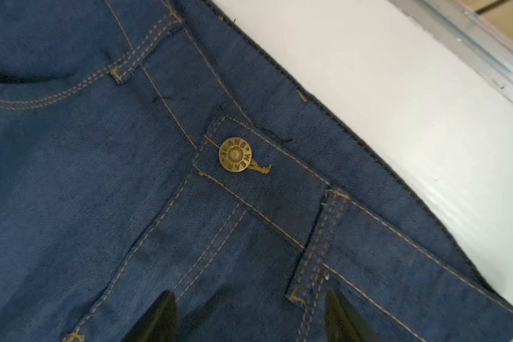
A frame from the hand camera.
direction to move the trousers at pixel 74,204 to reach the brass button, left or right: right
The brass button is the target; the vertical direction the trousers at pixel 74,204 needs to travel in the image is up.
